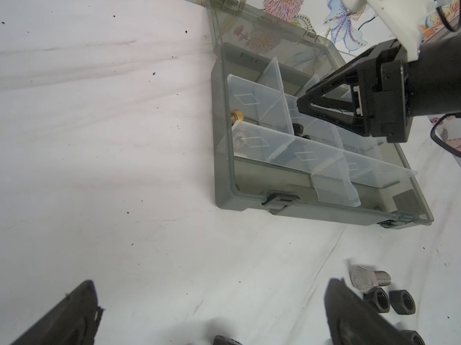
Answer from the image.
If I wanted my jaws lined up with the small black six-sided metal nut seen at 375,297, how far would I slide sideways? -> 17.4 centimeters right.
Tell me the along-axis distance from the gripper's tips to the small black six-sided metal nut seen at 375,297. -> 9.7 centimeters.
